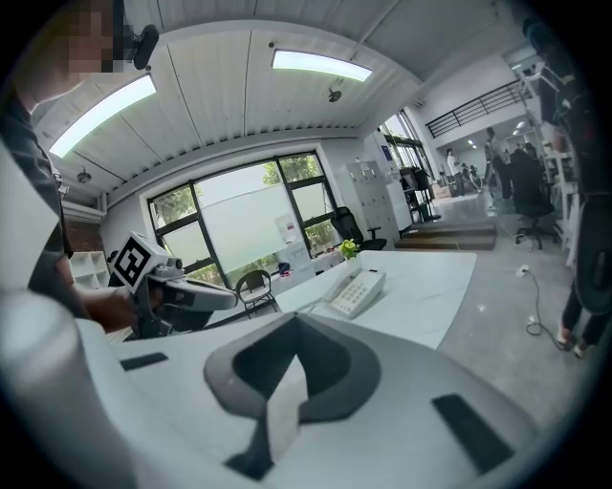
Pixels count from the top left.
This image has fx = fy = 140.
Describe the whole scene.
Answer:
A fisheye view shows a bright indoor workspace with a white table holding a telephone and a small green and yellow plant. A person on the left holds a device with a black-and-white marker on it, and large black-framed windows line the wall behind. More people and equipment are in the background on the right.
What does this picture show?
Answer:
It shows a wide-angle view of a workshop-like room with a white table, a desk telephone, large windows and several people.
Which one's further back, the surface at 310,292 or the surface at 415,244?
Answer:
The surface at 415,244.
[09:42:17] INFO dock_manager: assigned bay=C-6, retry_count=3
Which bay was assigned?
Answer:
Bay C-6
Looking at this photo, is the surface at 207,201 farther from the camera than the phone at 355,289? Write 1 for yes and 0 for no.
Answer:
1
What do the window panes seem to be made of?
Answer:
They seem to be made of glass.
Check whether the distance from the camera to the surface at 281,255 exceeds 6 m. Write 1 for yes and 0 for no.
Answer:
0
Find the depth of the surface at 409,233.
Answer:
2.59 m.
